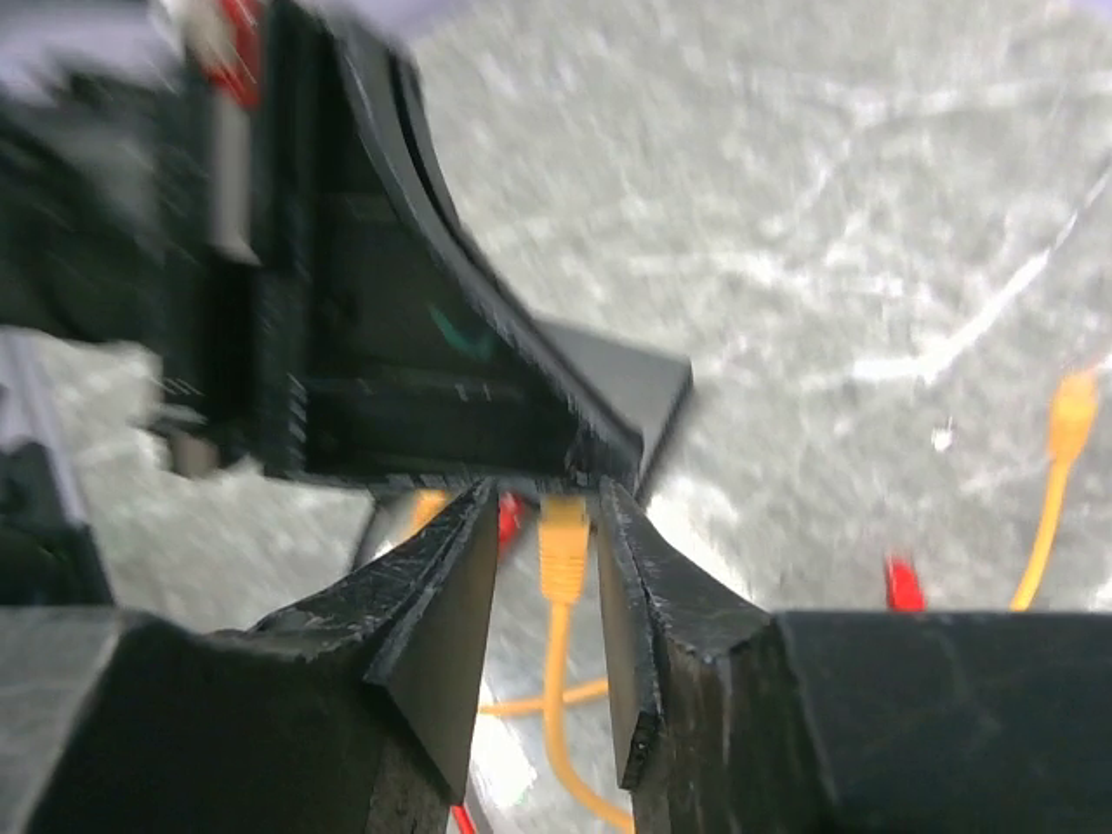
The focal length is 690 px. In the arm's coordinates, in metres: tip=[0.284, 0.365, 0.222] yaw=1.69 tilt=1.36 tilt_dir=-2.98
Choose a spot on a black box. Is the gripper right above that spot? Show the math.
Black box: at (631, 379)
Spot straight below the gripper: (578, 544)
Offset right in the picture ≈ -0.002 m
Offset up in the picture ≈ 0.130 m
Picture right, in the arm's axes = (cos(yaw), sin(yaw)) = (cos(1.69), sin(1.69)) = (-0.119, 0.993)
Picture up, in the arm's axes = (-sin(yaw), cos(yaw)) = (-0.993, -0.119)
Move = offset right × picture right + offset up × picture up = -0.002 × (-0.119, 0.993) + 0.130 × (-0.993, -0.119) = (-0.129, -0.017) m
New position = tip + move = (0.284, 0.365) + (-0.129, -0.017) = (0.155, 0.348) m
Length of the move = √((-0.129)² + (-0.017)²) = 0.130 m
Lined up (within 0.02 m)? 0.130 ≥ 0.02, so no
